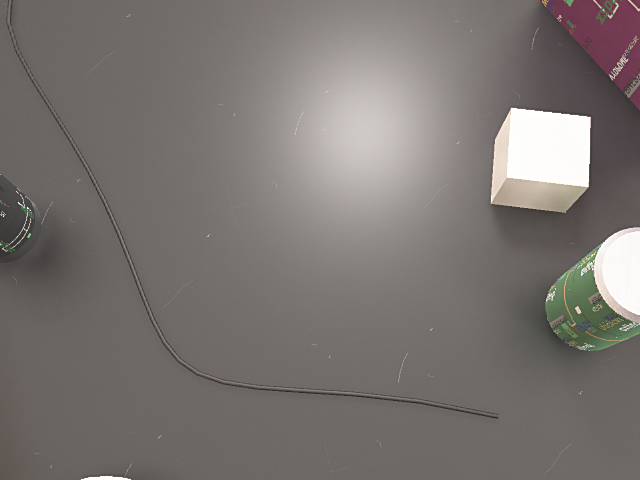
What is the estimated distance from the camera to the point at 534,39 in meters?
0.671

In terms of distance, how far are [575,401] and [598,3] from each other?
32.9 centimetres

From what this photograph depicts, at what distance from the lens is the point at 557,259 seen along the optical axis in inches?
23.99

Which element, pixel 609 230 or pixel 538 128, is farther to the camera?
pixel 609 230

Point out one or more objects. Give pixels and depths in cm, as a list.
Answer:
- box (541, 160): 57.0 cm

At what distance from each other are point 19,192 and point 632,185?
1.676 feet

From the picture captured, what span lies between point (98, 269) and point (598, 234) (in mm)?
419

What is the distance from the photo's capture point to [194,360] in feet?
1.930

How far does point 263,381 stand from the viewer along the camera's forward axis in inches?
22.94

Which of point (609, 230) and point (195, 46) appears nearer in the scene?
point (609, 230)

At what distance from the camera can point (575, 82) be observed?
65.8cm

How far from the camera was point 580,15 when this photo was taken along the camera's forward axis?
0.644m

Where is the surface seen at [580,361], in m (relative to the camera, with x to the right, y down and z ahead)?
(0.208, 0.097, 0.584)

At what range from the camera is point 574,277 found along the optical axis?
527mm

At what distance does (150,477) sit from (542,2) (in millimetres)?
538

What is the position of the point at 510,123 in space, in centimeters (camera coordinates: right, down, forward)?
(15.1, -9.2, 58.0)

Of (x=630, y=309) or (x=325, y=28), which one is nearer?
(x=630, y=309)

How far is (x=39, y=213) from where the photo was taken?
2.051ft
